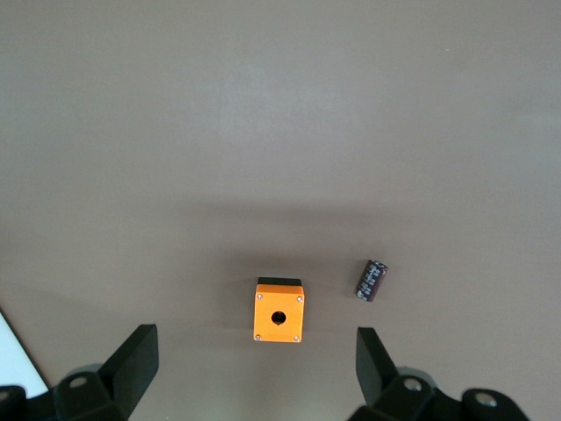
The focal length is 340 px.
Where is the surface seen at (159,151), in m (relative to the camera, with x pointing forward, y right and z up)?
(0.514, -0.188, 0.092)

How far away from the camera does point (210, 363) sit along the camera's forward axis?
580mm

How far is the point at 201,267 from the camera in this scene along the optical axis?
54.9 cm

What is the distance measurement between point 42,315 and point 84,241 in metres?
0.15

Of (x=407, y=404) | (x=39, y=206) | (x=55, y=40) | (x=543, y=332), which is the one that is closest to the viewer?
(x=407, y=404)

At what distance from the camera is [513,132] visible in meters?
0.52

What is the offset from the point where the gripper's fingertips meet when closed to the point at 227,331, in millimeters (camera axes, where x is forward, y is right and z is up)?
(407, -82, -143)

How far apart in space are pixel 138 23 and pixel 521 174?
621mm

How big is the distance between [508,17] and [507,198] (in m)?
0.27

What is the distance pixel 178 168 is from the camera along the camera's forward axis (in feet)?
1.71

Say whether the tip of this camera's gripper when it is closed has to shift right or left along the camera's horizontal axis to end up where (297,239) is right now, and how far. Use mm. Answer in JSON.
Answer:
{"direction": "right", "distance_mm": 35}

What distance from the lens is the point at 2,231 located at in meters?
0.53

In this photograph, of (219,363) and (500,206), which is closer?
(500,206)

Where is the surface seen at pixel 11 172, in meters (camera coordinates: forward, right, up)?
(0.517, -0.417, 0.061)

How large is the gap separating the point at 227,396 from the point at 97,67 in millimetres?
573

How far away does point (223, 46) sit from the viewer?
48.8 cm

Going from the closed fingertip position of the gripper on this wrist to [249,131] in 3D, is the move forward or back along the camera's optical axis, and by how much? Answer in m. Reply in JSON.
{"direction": "forward", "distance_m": 0.347}

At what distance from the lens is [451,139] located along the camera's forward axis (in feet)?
1.70

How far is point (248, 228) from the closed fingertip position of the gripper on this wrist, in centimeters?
37.8

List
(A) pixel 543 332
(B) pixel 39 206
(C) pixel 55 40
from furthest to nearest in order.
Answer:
1. (A) pixel 543 332
2. (B) pixel 39 206
3. (C) pixel 55 40

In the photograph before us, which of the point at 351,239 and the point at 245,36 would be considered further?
the point at 351,239

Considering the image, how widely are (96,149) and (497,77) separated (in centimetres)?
61.2

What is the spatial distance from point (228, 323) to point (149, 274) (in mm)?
153

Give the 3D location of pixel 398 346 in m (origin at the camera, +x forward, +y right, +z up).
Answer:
(0.579, 0.199, -0.230)

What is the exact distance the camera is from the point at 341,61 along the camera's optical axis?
1.621ft

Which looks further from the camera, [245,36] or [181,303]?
[181,303]

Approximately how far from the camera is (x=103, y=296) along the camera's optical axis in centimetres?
55.6
